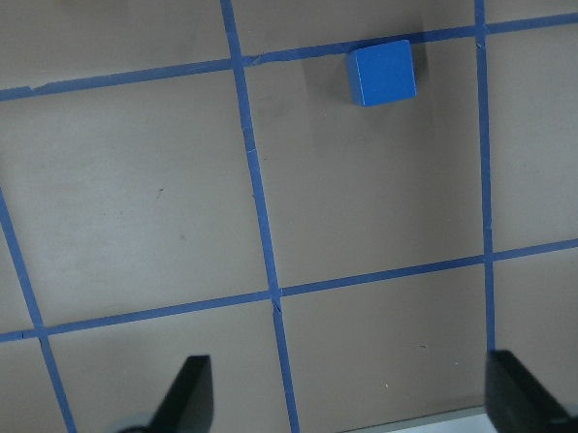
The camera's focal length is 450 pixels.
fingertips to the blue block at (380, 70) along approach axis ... 25.2 centimeters
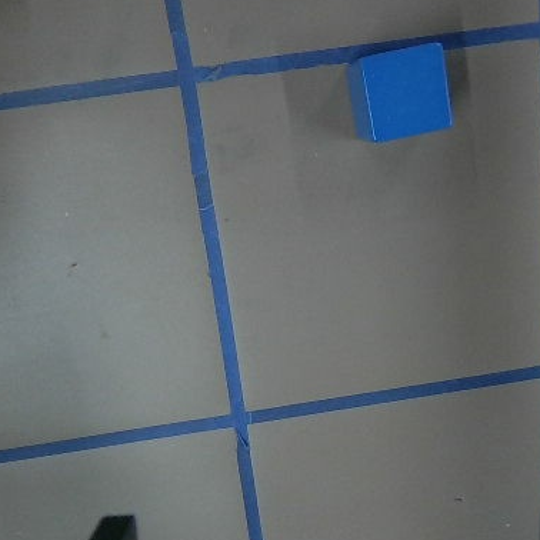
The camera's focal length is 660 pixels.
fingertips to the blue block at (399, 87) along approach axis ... 24.9 centimeters
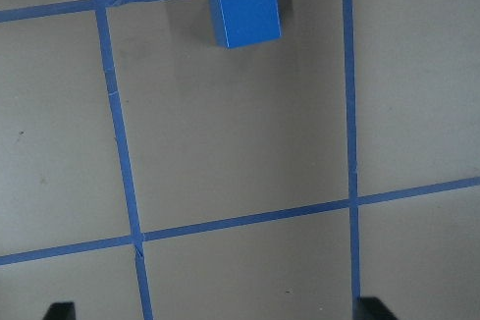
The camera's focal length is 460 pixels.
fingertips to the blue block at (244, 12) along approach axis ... 25.0 centimeters
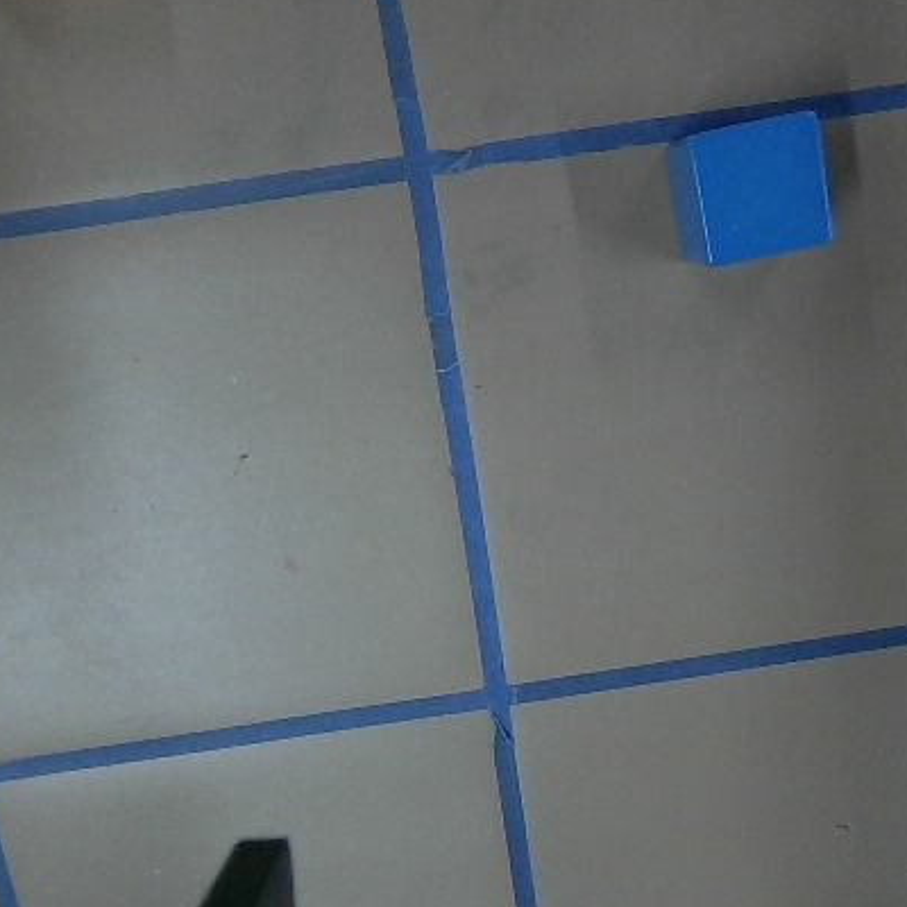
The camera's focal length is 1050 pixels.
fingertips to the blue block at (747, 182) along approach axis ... 25.6 centimeters
